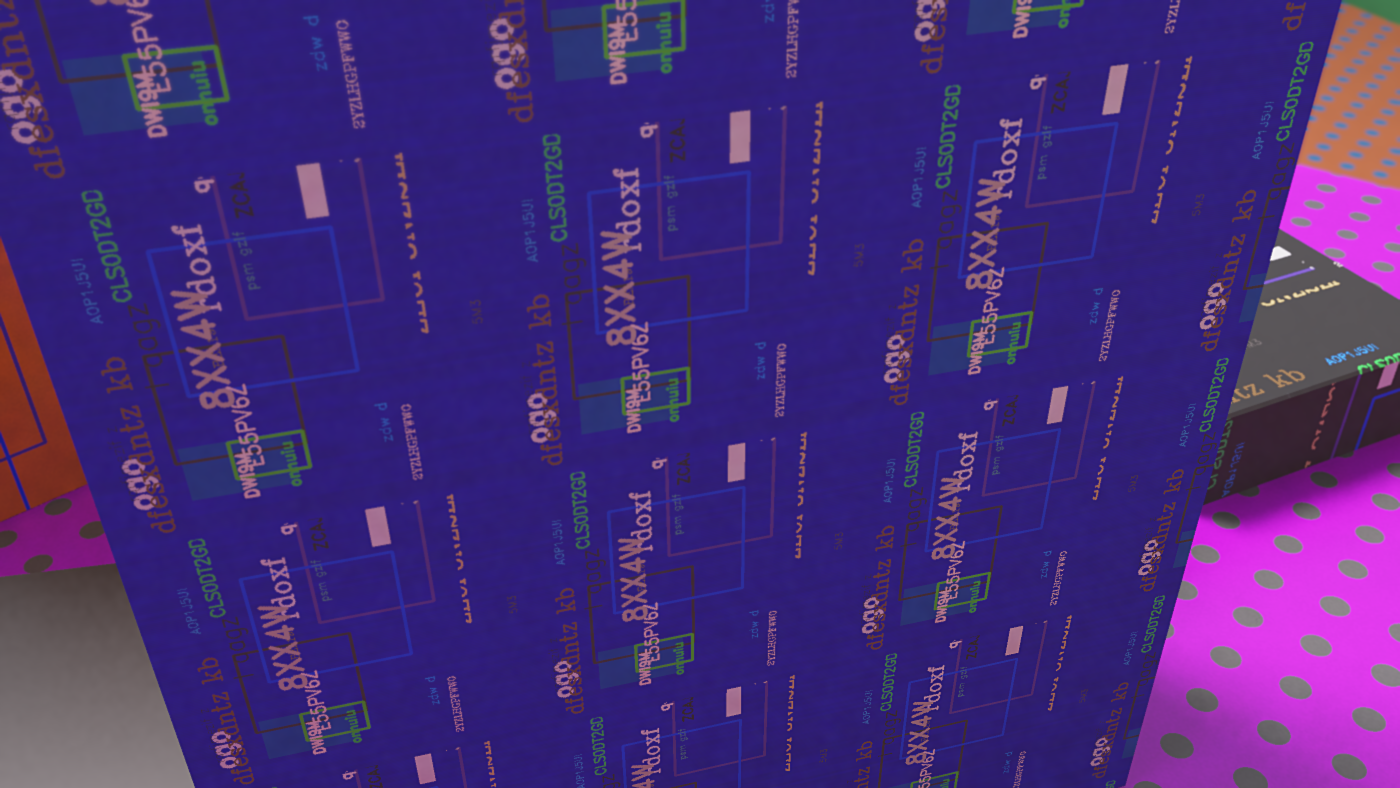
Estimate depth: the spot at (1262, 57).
0.181 m
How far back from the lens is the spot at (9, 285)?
0.317 m
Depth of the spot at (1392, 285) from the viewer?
0.431 m
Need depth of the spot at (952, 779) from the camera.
0.256 m
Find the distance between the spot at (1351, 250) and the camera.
0.449 m
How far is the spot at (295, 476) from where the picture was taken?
0.177 m
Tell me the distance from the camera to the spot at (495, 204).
0.163 m
